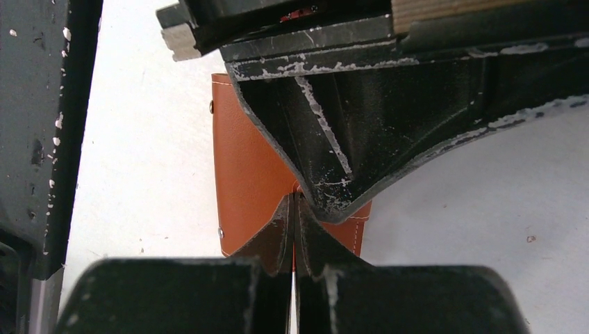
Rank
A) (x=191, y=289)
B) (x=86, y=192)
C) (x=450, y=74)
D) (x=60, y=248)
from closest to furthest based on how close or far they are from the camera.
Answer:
(x=191, y=289)
(x=450, y=74)
(x=86, y=192)
(x=60, y=248)

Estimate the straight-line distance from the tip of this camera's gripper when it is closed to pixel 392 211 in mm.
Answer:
55

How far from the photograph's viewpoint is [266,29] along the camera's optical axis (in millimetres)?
71

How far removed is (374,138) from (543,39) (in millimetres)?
53

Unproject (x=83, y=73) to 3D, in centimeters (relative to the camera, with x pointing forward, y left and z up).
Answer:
(16.5, 11.9, 5.2)

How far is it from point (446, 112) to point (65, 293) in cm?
30.7

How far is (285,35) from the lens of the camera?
0.066 m

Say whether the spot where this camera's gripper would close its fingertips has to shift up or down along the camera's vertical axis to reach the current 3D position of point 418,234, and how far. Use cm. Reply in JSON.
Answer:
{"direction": "down", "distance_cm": 2.0}

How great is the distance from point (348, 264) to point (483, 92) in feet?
0.158

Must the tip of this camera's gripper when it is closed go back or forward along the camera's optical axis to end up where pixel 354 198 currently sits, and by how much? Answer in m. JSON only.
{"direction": "back", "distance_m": 0.037}

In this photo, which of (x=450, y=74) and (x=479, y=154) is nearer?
(x=450, y=74)

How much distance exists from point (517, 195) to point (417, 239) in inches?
2.09

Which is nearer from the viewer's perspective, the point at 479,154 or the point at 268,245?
the point at 268,245

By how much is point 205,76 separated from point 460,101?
122 mm

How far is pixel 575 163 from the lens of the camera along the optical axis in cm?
13.5

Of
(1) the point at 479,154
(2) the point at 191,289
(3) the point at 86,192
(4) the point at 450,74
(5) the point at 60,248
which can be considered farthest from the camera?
(5) the point at 60,248

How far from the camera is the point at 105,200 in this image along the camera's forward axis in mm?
196

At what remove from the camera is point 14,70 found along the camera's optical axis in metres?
0.168

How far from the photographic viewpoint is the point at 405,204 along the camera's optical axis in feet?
0.519

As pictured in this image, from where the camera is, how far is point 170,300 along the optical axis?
30mm

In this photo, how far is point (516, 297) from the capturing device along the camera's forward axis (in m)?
0.167

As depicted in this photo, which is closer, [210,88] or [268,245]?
[268,245]

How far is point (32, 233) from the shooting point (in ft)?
0.715

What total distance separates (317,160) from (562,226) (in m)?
0.134

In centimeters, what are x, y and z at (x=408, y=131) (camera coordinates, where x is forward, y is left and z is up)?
(8.4, -3.1, 1.0)

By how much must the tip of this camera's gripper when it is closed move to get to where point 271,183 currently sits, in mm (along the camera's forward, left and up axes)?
(3, 12, 9)

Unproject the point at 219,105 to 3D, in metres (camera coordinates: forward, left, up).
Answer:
(0.140, 0.036, 0.029)
